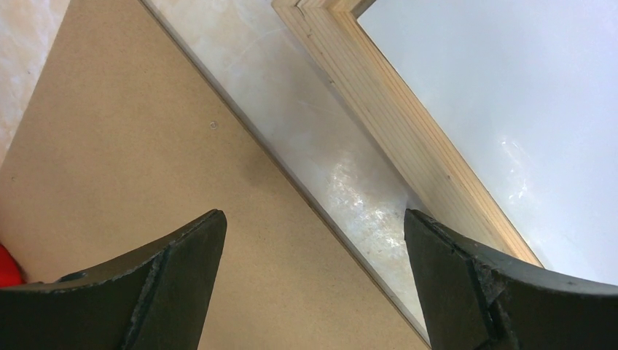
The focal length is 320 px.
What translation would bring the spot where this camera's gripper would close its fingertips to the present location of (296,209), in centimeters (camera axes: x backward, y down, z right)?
(-1.8, -0.1, -1.0)

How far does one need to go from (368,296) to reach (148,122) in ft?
0.521

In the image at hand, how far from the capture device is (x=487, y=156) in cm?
12.8

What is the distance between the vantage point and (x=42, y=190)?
24.0 centimetres

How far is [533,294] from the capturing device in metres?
0.062

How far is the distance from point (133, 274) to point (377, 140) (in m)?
0.098

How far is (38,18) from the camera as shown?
0.182 meters

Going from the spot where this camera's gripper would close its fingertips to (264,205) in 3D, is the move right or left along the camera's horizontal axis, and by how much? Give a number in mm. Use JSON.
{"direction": "left", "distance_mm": 28}

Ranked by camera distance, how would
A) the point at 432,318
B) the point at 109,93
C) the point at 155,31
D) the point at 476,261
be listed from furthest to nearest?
the point at 109,93 → the point at 155,31 → the point at 432,318 → the point at 476,261

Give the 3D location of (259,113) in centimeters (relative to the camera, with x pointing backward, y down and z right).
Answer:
(-15.6, -3.1, -2.7)

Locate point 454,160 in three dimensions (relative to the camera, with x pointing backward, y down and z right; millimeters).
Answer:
(-128, -6, 57)

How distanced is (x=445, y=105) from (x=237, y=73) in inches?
3.77

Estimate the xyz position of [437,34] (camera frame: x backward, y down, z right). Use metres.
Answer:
(-0.119, -0.053, 0.047)

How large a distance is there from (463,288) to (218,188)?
0.135m

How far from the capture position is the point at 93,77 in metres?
0.183

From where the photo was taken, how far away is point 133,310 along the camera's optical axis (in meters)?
0.074

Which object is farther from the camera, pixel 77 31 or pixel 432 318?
pixel 77 31

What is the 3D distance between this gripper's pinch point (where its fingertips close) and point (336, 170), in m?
0.024

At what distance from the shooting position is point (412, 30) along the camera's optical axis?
0.121 metres

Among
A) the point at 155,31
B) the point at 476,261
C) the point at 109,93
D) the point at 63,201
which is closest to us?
the point at 476,261

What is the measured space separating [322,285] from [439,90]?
121 mm

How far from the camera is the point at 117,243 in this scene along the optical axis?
23.1 centimetres

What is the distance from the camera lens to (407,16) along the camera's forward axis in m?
0.120

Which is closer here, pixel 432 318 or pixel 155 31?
pixel 432 318

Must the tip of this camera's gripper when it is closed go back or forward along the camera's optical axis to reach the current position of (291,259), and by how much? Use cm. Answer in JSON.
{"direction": "forward", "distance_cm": 3.2}

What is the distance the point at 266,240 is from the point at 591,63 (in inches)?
6.43

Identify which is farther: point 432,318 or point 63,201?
point 63,201
